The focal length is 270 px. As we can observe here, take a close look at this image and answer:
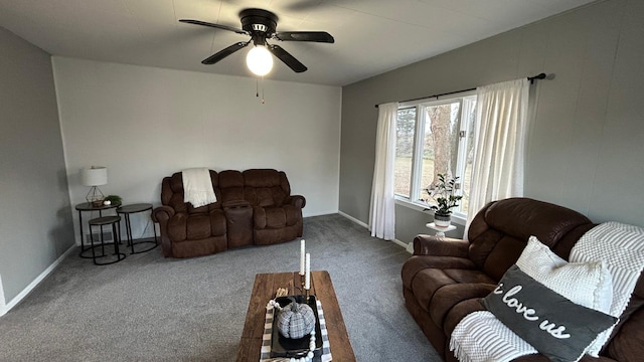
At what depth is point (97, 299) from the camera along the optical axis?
2.55m

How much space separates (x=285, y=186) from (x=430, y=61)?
2.79 meters

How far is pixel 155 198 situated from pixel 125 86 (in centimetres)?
163

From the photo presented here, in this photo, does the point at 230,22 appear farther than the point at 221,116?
No

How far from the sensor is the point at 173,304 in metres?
2.48

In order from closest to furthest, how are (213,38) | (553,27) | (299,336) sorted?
(299,336) < (553,27) < (213,38)

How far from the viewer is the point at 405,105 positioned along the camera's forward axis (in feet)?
12.3

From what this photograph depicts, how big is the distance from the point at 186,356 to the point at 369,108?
13.0 ft

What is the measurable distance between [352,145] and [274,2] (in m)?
3.27

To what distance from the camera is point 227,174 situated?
4.28 m

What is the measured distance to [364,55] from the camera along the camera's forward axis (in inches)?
124

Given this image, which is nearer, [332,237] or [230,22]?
[230,22]

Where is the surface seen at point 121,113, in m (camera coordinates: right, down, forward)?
(-2.82, -0.96, 3.79)

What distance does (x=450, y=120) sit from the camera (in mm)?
3221

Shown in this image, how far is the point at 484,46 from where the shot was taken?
8.78ft

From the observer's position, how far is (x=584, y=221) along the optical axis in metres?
1.91

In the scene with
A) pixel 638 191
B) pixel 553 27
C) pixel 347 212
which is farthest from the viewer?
pixel 347 212

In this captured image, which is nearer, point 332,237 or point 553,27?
point 553,27

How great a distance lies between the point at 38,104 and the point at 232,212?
2432 mm

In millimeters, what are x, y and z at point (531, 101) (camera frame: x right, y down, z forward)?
(1814, -692, 2328)

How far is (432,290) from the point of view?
1955 mm

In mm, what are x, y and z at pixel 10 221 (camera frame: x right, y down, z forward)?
(-2854, 373, 2467)

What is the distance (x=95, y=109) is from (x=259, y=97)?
2263 mm
